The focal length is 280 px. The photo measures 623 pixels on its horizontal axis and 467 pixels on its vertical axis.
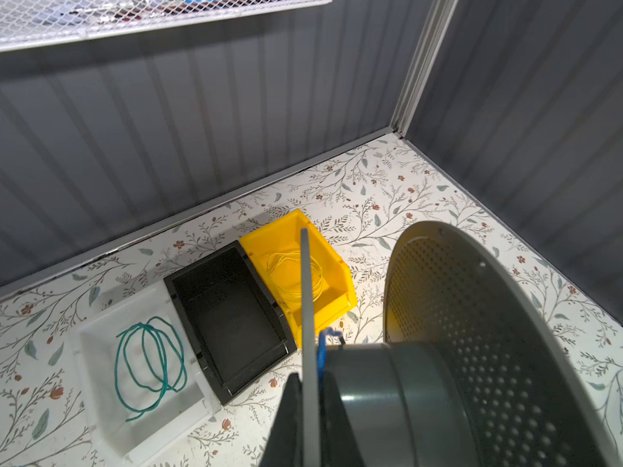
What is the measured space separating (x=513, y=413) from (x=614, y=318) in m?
0.754

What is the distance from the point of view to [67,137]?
386mm

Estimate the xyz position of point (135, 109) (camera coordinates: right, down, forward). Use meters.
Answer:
(-0.263, -0.173, 0.410)

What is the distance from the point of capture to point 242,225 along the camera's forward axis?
0.566 metres

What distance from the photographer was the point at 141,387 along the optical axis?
39.6 cm

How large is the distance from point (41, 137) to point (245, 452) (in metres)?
0.477

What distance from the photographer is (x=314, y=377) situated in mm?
77

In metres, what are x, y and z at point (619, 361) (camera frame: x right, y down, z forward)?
(0.518, 0.201, 0.480)

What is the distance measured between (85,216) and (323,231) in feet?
1.405

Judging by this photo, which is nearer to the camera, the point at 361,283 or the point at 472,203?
the point at 361,283

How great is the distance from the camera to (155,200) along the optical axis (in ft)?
1.779

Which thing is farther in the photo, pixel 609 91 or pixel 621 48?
pixel 609 91

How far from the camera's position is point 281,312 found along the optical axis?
0.398m

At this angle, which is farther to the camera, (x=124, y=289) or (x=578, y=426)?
(x=124, y=289)

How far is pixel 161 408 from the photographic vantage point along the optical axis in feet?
1.265

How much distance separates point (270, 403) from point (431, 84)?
2.450 ft

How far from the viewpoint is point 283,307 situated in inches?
15.75

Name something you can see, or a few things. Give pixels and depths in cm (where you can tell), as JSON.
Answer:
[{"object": "black bin", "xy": [228, 320], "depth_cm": 46.0}, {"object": "white tray", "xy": [151, 437]}, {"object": "yellow bin", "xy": [334, 265], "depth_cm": 46.5}, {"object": "green wire", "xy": [148, 359]}, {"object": "hub", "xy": [384, 393], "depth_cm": 11.3}]
